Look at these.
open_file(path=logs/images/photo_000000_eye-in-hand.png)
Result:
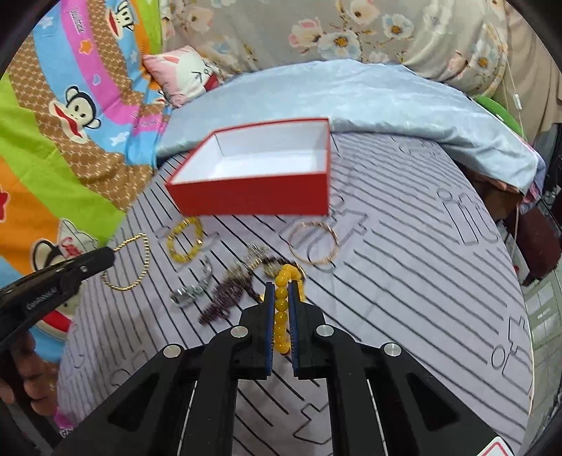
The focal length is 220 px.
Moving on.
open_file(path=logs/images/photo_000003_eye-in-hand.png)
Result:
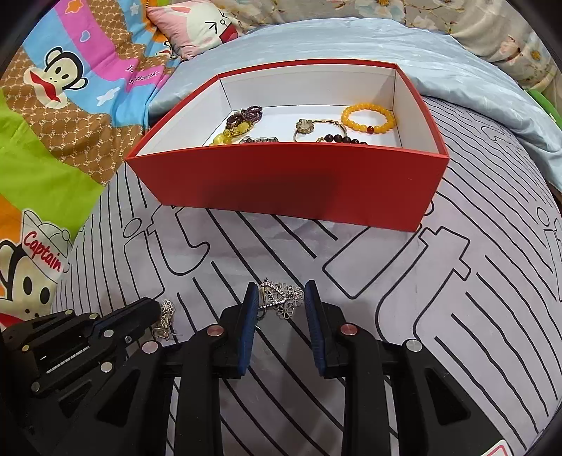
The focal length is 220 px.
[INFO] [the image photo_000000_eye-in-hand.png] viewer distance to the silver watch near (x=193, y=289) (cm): 22.6
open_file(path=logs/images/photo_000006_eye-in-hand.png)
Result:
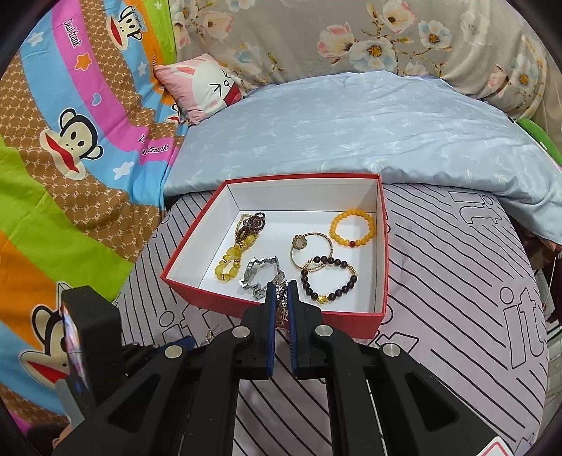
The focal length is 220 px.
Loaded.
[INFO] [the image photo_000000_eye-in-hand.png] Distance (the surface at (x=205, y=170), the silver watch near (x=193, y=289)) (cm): 23.9
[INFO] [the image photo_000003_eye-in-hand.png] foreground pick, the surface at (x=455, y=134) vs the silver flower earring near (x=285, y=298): silver flower earring near (x=285, y=298)
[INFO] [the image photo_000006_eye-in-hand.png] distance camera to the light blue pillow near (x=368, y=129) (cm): 40.0
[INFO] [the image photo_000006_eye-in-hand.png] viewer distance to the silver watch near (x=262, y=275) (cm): 26.4
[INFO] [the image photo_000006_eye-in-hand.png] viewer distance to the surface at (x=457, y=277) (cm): 18.9
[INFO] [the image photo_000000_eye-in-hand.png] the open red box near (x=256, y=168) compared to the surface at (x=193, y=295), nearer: surface at (x=193, y=295)
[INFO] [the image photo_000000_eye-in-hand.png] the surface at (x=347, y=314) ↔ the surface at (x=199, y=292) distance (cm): 16.1
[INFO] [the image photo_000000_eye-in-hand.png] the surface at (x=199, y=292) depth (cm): 23.0
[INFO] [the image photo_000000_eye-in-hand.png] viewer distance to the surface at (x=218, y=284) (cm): 23.4
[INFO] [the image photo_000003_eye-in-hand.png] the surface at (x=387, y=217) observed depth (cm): 12.4
